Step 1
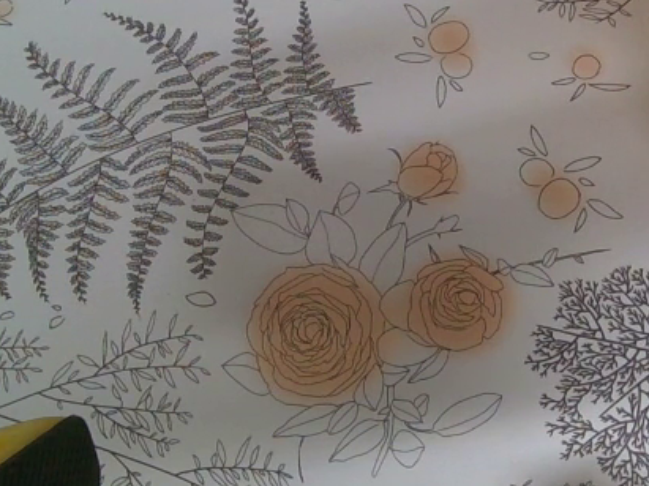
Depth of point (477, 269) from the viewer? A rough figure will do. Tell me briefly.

It's roughly 17 centimeters from the lens.

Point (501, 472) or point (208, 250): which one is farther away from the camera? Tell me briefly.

I think point (208, 250).

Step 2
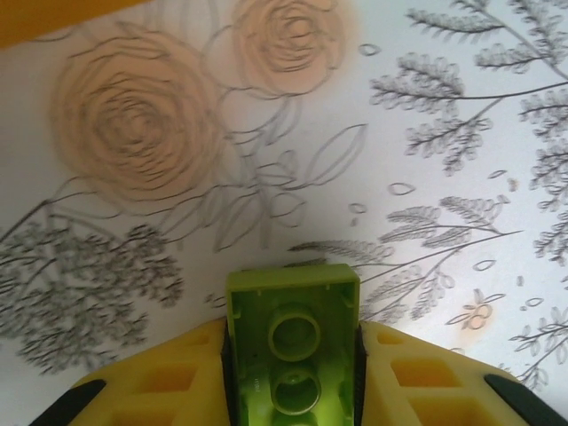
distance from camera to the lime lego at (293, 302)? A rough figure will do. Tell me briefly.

It's roughly 9 centimeters from the lens.

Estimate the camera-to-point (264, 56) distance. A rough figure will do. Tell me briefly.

About 8 centimeters from the camera.

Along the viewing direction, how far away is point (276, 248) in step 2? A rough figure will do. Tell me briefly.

Depth: 9 centimeters.

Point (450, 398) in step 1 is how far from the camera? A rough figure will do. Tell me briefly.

Maybe 17 centimeters.

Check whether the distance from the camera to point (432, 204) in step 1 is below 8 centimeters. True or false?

false

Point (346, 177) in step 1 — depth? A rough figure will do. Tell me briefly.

19 centimeters from the camera.

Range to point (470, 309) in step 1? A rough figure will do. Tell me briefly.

17 centimeters.

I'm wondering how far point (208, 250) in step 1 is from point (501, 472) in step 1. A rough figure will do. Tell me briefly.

It's about 11 centimeters.

